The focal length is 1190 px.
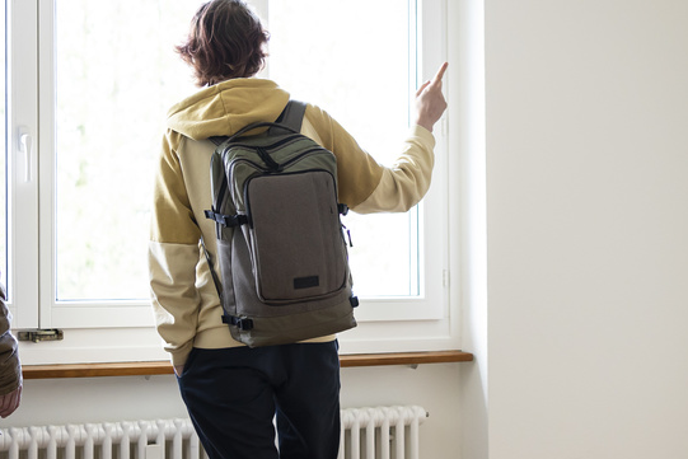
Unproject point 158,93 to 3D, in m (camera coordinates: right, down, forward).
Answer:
(-0.51, -0.37, 3.37)

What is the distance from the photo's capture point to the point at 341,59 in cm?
364

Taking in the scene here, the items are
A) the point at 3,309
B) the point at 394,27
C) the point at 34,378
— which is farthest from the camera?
the point at 394,27

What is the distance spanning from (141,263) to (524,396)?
3.99 feet

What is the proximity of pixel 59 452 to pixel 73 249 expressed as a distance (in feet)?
1.75

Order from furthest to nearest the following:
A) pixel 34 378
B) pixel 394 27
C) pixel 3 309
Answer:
1. pixel 394 27
2. pixel 34 378
3. pixel 3 309

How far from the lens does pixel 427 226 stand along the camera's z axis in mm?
3699

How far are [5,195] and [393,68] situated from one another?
1.23 meters

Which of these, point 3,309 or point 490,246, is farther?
point 490,246

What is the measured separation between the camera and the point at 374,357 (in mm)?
3463

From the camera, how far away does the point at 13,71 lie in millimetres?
3206

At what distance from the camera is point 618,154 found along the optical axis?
3.81m

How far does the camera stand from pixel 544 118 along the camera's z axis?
3694 millimetres

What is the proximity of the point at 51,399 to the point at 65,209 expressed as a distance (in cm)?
51

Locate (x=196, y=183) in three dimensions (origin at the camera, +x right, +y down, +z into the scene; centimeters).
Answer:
(-34, -10, 278)

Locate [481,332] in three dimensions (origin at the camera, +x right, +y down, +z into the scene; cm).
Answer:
(42, 31, 358)

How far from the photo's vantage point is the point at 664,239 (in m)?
3.87

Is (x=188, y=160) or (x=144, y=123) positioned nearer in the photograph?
(x=188, y=160)

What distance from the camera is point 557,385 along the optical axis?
3.66 metres

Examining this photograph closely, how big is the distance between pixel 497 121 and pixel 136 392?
1.33 m

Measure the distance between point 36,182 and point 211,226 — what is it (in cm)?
68

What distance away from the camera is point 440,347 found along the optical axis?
366 cm

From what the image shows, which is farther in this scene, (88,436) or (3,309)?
(88,436)
